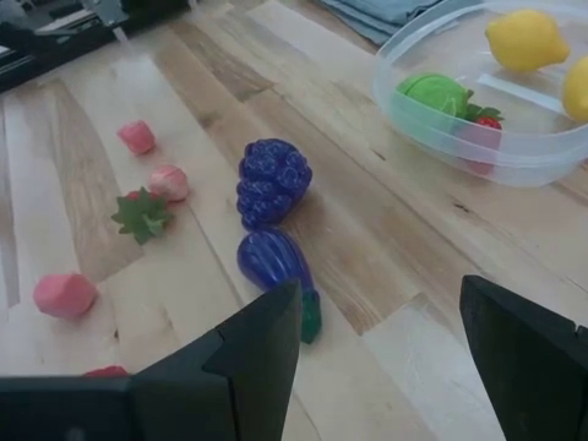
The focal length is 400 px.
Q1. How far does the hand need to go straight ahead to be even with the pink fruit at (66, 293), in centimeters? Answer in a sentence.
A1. Along the tool axis, the pink fruit at (66, 293) sits beyond the tool tip by 12.2 centimetres.

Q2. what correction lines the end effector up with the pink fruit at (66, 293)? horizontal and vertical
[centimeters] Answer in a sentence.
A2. Centering the claw on the pink fruit at (66, 293) means moving it 18.6 centimetres to the left and 7.4 centimetres down.

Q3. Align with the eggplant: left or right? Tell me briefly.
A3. The eggplant lies to the gripper's left.

